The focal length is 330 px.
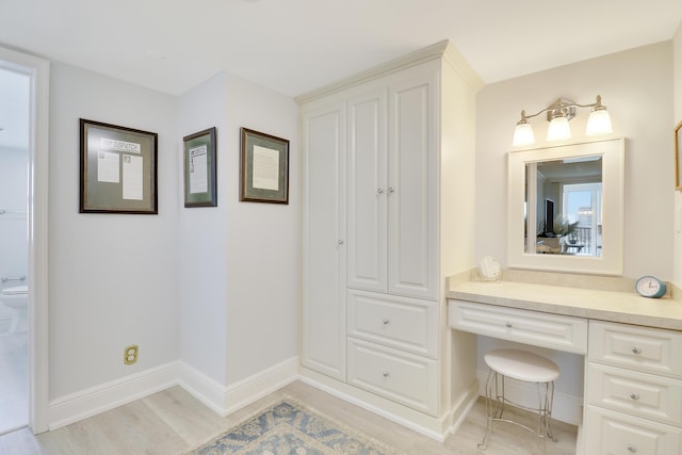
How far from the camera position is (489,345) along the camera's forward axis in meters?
2.43

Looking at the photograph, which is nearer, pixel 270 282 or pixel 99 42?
pixel 99 42

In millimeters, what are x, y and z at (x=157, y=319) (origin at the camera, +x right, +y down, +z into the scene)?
(-1423, 710, 2551)

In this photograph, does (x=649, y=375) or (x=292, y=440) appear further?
(x=292, y=440)

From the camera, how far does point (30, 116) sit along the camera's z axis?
6.53 ft

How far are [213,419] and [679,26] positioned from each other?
11.4ft

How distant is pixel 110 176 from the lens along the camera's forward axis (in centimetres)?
230

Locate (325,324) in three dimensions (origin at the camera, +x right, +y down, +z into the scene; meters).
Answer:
(-0.12, 0.75, 2.54)

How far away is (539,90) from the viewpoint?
87.2 inches

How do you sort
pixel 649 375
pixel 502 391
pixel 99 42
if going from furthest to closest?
1. pixel 502 391
2. pixel 99 42
3. pixel 649 375

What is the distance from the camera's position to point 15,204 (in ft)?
13.6

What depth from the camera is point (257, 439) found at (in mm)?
1941

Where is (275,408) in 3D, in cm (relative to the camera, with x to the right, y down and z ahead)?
(-45, 125, 227)

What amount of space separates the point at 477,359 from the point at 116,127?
3108 mm

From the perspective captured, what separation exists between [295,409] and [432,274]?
1.32 metres

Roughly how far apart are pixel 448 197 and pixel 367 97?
34.8 inches

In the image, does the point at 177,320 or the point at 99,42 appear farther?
the point at 177,320

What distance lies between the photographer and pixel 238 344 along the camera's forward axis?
7.59 ft

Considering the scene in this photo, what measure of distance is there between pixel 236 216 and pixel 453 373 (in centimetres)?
175

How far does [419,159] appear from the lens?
6.68ft

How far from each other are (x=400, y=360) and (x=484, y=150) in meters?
1.61

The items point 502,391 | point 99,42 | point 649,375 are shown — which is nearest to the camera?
point 649,375

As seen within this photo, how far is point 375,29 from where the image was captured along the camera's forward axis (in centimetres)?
174
